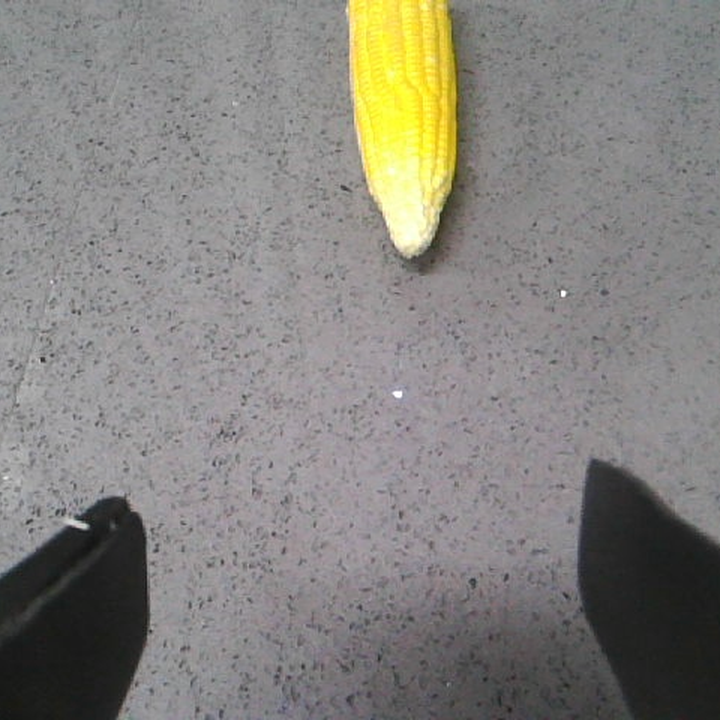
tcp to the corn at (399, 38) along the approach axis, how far Estimated 26.7 cm.
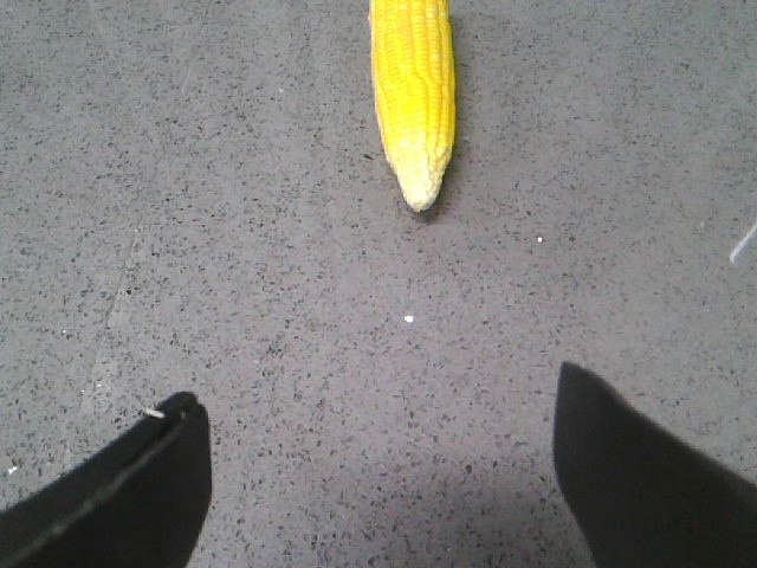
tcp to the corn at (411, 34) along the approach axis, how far Estimated 26.9 cm.
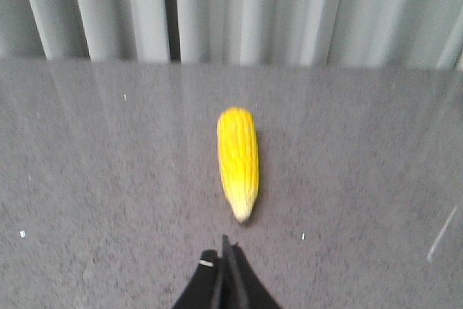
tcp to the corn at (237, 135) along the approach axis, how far Estimated 34.9 cm.
